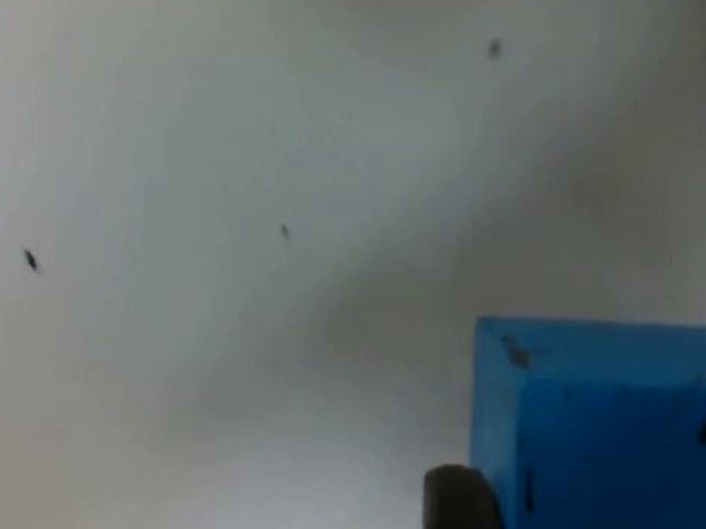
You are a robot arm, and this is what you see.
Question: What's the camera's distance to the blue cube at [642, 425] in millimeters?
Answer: 94 mm.

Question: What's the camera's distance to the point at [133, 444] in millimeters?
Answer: 172 mm.

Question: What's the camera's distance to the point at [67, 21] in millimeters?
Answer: 167 mm.

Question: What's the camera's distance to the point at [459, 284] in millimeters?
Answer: 166 mm.

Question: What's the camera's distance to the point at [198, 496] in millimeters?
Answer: 172 mm.

